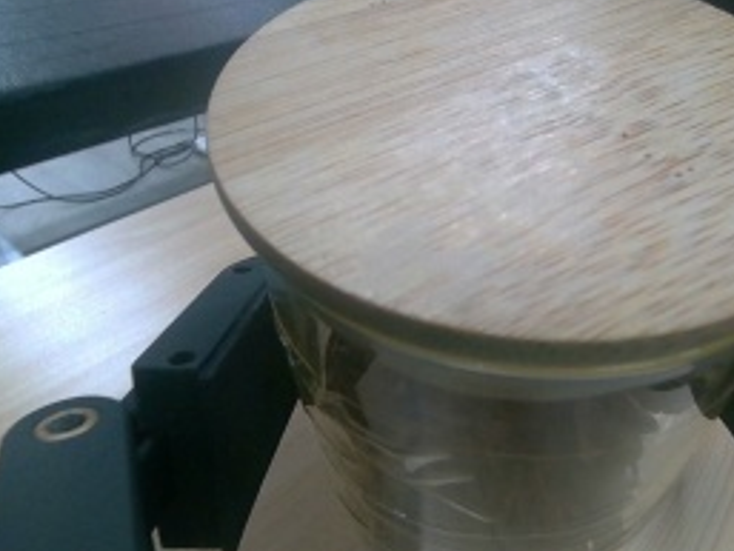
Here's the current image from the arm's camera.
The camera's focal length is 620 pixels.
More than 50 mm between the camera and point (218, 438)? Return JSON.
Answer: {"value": true}
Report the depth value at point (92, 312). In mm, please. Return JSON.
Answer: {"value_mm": 441}
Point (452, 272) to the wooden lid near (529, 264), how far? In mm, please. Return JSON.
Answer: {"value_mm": 7}
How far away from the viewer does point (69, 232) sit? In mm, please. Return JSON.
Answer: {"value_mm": 1932}
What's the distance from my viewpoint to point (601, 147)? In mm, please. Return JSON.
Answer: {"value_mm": 61}
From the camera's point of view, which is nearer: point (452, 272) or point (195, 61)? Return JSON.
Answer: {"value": "point (452, 272)"}
